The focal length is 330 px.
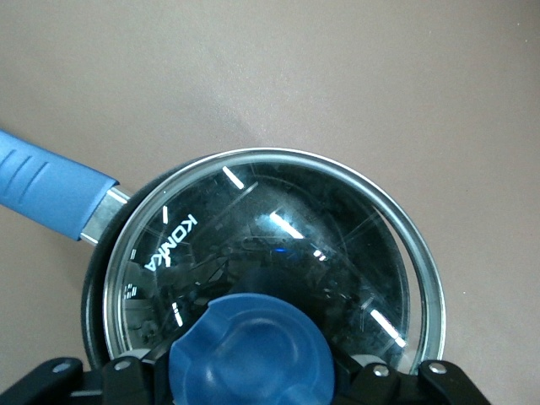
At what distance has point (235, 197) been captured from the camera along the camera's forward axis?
0.566ft

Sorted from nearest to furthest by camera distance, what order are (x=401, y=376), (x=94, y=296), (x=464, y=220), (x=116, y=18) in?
(x=401, y=376) < (x=94, y=296) < (x=116, y=18) < (x=464, y=220)

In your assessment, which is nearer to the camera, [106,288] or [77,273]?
[106,288]

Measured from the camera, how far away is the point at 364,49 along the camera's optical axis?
0.246 metres

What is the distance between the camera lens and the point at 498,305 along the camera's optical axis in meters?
0.264

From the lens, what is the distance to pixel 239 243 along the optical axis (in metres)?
0.170

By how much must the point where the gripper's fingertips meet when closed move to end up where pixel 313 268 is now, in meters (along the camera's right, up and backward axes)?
(0.031, 0.030, -0.004)

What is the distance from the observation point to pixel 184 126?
24.2 centimetres

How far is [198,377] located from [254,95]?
0.628 ft

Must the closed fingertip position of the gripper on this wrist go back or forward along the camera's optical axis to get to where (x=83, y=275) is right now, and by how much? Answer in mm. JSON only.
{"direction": "forward", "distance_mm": 81}

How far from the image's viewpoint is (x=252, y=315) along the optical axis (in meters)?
0.128

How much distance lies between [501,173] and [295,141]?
16.6 cm

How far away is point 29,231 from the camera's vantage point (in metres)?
0.241

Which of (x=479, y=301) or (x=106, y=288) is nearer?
(x=106, y=288)

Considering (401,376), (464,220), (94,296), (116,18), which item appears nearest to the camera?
(401,376)

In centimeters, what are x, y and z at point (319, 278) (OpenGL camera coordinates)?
(2.4, -3.7, -16.8)

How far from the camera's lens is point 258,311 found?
0.418ft

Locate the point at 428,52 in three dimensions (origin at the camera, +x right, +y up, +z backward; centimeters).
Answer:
(11.9, 11.8, -24.8)

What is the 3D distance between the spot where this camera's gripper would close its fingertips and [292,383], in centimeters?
4.5

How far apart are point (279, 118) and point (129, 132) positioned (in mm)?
112

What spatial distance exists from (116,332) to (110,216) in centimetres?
6.1

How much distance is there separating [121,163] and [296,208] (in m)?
0.146

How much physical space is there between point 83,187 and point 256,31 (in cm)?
16.4

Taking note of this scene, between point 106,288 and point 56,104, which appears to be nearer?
point 106,288

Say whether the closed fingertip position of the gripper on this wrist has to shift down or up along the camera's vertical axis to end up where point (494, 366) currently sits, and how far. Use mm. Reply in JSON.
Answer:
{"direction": "down", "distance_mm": 70}

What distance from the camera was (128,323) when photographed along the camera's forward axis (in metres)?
0.170

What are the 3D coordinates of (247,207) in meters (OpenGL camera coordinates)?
(-0.013, -0.001, -0.173)
